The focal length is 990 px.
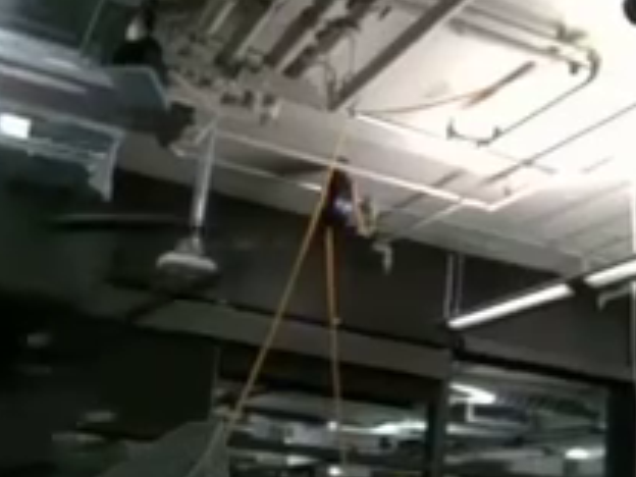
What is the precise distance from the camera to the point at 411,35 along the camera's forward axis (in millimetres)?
3664

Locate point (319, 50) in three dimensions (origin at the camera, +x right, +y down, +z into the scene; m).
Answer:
(0.016, -0.708, 3.849)

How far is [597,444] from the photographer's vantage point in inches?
196.00

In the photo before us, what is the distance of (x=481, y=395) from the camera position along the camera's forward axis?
195.91 inches

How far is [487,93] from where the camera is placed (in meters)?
3.975

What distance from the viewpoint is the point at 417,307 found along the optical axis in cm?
510.6

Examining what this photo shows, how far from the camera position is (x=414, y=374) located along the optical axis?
4.964 metres

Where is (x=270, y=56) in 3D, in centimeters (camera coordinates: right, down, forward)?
(-17.2, -69.5, 392.8)

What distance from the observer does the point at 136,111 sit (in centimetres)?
391.2

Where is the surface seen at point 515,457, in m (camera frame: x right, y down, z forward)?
(0.992, 1.096, 4.876)

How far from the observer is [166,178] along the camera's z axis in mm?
5029

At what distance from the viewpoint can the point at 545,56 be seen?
11.999ft
